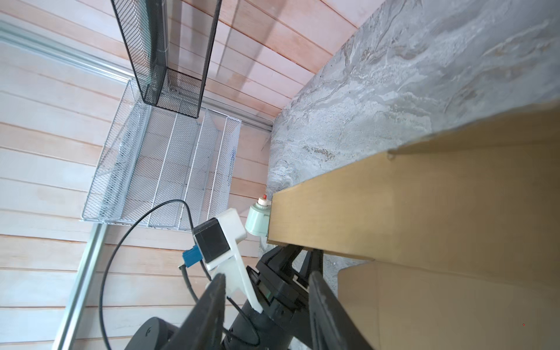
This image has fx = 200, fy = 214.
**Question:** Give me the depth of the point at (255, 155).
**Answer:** About 0.74 m.

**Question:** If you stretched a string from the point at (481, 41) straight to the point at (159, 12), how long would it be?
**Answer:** About 0.43 m.

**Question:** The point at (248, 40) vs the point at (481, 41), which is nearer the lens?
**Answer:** The point at (481, 41).

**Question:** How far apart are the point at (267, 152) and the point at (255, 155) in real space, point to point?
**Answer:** About 0.05 m.

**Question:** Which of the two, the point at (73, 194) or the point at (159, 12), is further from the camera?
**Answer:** The point at (73, 194).

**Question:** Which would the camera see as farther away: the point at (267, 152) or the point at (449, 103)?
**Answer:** The point at (267, 152).

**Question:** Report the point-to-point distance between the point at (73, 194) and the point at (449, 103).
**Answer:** About 0.78 m.

